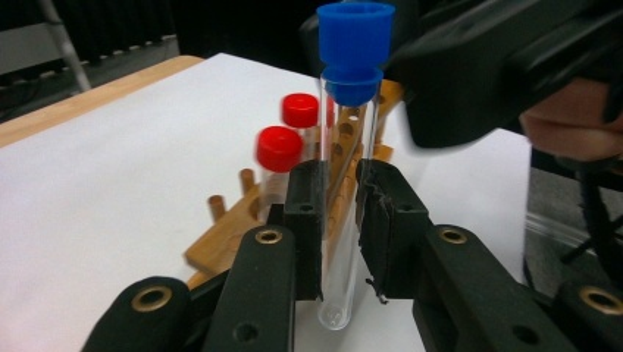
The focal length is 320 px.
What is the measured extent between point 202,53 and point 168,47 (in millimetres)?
1026

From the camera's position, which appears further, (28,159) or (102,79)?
(102,79)

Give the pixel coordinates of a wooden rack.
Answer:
(228, 238)

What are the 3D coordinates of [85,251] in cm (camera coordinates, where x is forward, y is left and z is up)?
(24.5, 17.4, -5.9)

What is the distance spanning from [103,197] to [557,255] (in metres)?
1.305

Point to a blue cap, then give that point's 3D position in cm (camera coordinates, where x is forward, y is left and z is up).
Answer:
(353, 84), at (6.2, -0.8, 1.8)

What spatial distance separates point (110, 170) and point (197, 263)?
23.2 cm

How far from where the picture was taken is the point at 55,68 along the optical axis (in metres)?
1.785

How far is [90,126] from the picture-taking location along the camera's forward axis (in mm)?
377

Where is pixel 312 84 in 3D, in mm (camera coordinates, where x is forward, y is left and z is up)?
(489, -3, 141)

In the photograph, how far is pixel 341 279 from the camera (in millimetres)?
96

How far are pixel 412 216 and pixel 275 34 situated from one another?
3.913 ft

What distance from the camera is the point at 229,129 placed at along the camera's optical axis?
1.262 feet

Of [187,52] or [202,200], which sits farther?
[187,52]

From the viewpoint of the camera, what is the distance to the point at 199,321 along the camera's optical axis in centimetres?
6.5

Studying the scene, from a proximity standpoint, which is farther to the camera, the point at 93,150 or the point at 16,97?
the point at 16,97

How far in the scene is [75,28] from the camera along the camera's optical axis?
5.941 ft

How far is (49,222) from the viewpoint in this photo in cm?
26.5

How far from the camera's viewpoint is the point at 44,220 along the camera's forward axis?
0.266 meters
